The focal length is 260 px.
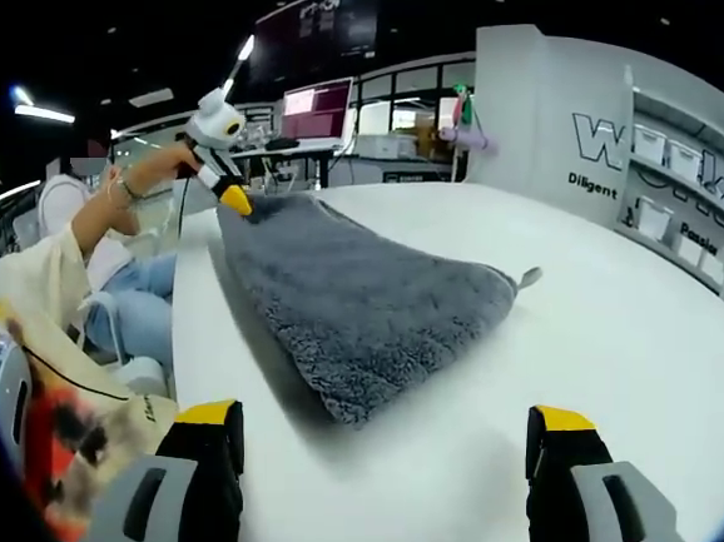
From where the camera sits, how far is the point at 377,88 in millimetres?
4161

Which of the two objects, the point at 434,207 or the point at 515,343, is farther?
the point at 434,207

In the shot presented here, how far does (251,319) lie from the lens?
20.1cm

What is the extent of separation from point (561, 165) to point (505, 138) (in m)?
0.637

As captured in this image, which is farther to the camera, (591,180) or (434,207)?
(591,180)

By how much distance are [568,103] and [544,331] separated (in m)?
2.794

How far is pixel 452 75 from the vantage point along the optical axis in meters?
2.961

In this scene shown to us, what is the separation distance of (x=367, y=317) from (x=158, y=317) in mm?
616

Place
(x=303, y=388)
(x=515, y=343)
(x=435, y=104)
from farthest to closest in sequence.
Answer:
(x=435, y=104)
(x=515, y=343)
(x=303, y=388)

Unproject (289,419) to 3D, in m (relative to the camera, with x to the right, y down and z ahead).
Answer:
(-0.040, 0.079, 0.124)

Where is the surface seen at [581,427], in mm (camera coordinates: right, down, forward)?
(80, 56, 59)

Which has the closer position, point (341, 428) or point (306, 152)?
point (341, 428)

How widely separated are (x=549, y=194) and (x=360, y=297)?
274.2 centimetres

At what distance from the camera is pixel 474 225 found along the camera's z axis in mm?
462

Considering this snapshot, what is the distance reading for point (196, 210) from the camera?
320.2 cm

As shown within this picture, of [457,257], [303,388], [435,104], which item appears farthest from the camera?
[435,104]

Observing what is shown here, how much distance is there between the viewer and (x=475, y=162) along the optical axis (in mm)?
2467

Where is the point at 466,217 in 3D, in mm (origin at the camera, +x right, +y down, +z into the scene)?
(216, -115, 516)

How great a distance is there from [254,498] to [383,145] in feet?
8.342

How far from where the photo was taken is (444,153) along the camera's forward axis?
8.545ft

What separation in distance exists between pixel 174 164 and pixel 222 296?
230 millimetres

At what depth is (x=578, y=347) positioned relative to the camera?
165 mm

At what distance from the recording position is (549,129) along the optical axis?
1814mm
